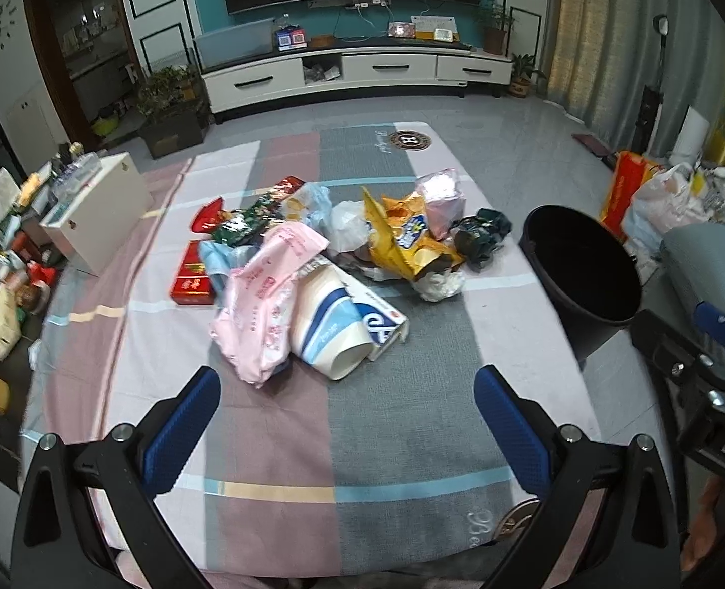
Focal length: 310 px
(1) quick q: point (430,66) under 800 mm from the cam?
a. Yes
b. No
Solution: b
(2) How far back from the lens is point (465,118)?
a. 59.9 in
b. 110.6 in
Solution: a
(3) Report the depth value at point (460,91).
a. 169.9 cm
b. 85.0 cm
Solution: a
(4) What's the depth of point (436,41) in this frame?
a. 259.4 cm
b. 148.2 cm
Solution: b
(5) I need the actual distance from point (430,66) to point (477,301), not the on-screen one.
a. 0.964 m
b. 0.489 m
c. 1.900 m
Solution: c
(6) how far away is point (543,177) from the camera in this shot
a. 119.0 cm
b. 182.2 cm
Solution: a
